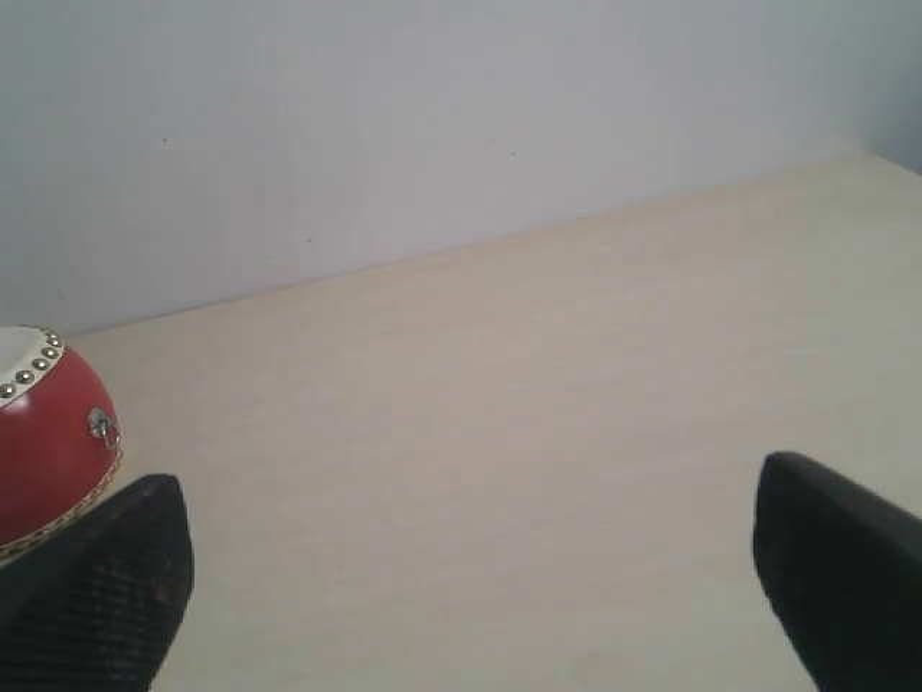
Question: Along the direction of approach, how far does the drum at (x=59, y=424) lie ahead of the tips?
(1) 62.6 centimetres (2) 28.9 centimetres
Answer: (2)

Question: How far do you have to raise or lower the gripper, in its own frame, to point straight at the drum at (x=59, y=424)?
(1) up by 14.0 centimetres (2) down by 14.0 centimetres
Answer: (2)

